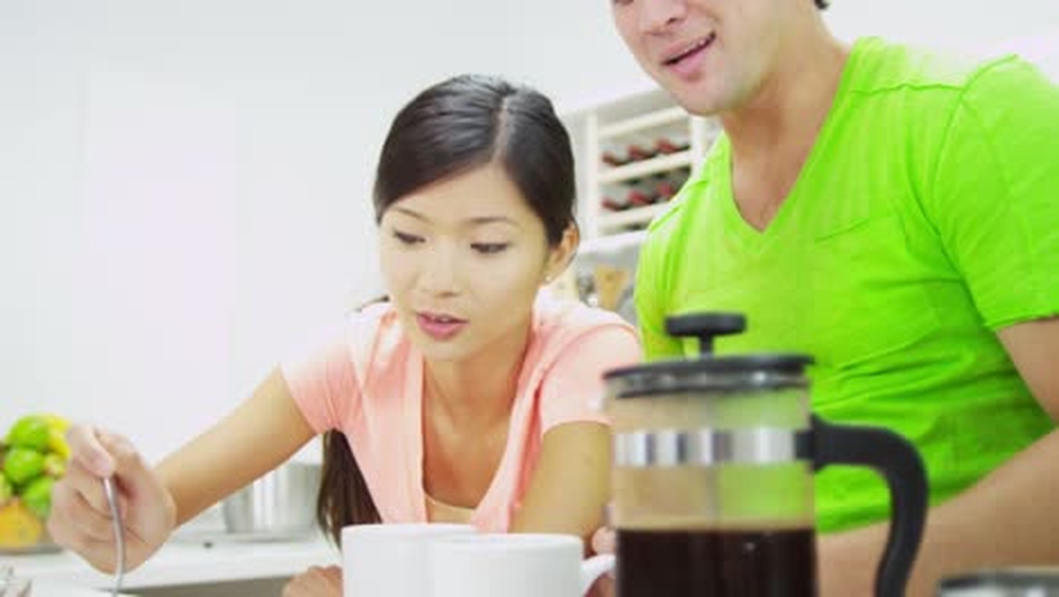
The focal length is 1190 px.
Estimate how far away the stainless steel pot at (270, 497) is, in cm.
247.9
